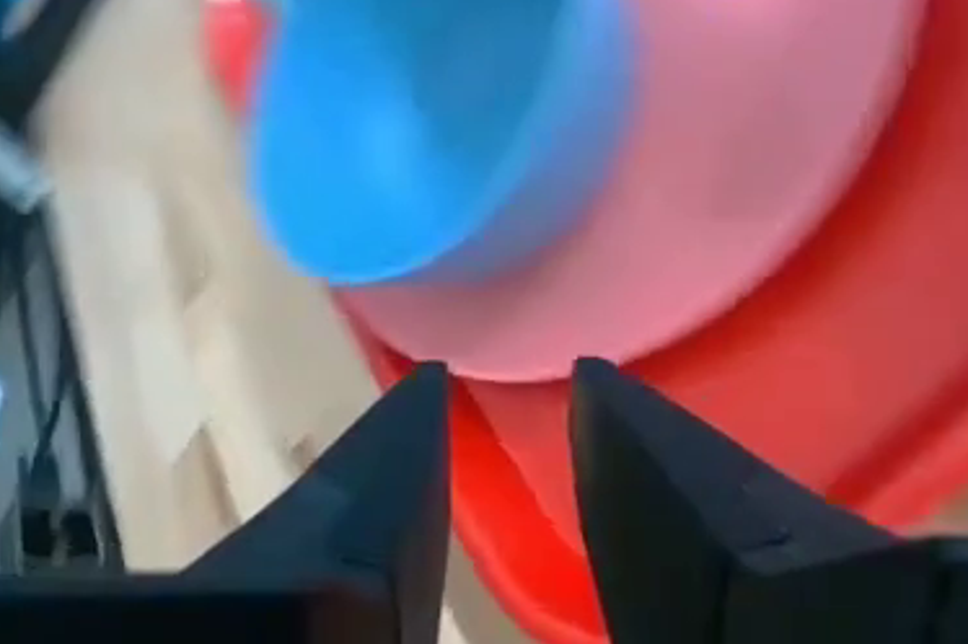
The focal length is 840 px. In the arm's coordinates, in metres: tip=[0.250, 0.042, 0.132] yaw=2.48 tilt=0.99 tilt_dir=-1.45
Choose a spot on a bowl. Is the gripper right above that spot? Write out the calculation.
Bowl: at (443, 89)
Spot straight below the gripper: (904, 437)
Offset right in the image: about -0.138 m
Offset up in the image: about 0.136 m
Image right, in the arm's axes = (cos(yaw), sin(yaw)) = (cos(2.48), sin(2.48)) = (-0.789, 0.614)
Image up, in the arm's axes = (-sin(yaw), cos(yaw)) = (-0.614, -0.789)
Move = offset right * image right + offset up * image up = -0.138 * (-0.789, 0.614) + 0.136 * (-0.614, -0.789) = (0.025, -0.192) m
Target = tip + move = (0.250, 0.042) + (0.025, -0.192) = (0.275, -0.150) m
Length of the move = sqrt(0.025^2 + (-0.192)^2) = 0.194 m
Lined up (within 0.02 m)? 0.194 >= 0.02, so no
